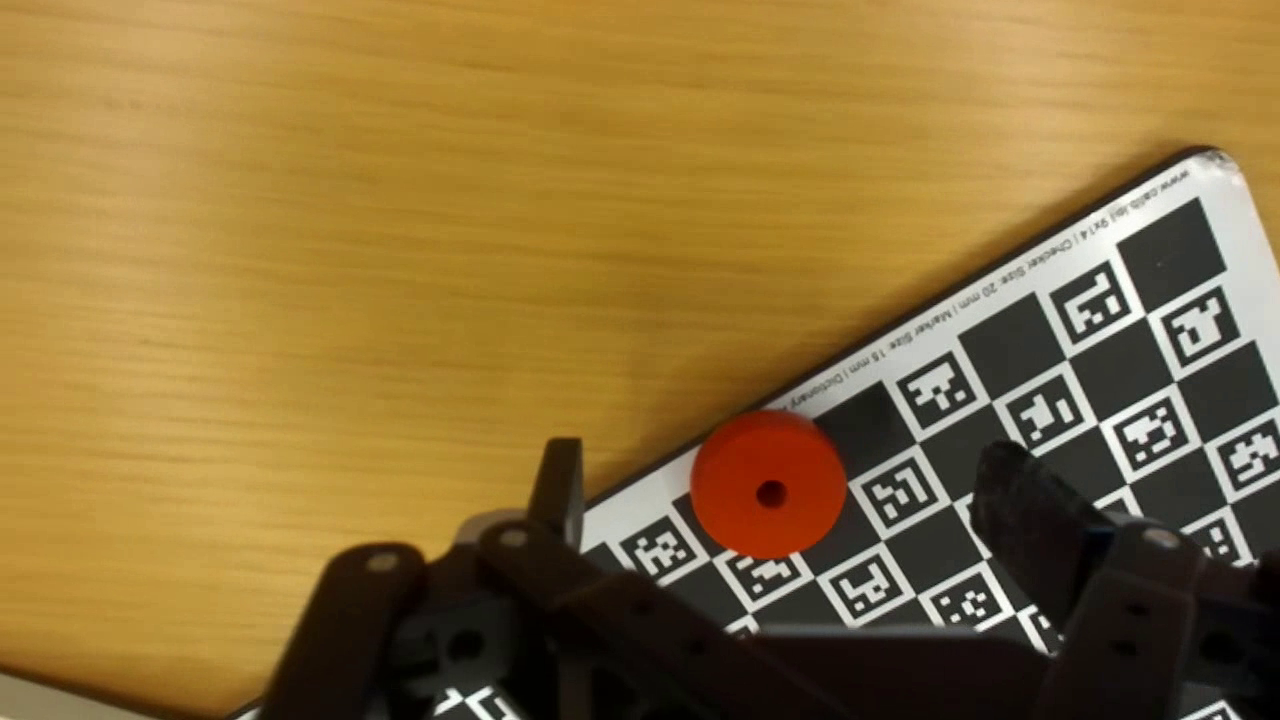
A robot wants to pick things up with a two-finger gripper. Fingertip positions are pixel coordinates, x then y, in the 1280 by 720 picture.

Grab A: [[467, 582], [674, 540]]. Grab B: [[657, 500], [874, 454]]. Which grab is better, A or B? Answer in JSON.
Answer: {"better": "B", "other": "misses"}

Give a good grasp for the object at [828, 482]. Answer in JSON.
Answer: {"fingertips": [[654, 521], [878, 435]]}

